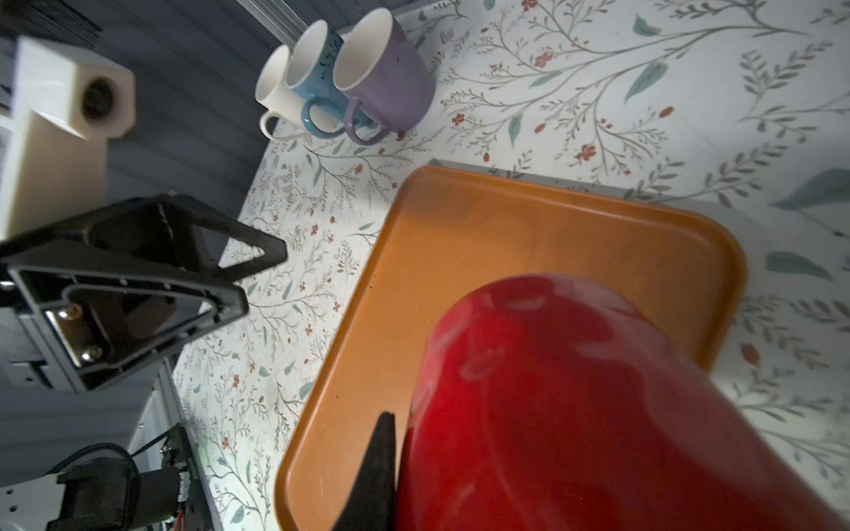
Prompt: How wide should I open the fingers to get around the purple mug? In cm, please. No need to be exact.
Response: 9

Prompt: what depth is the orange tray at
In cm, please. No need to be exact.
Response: 27

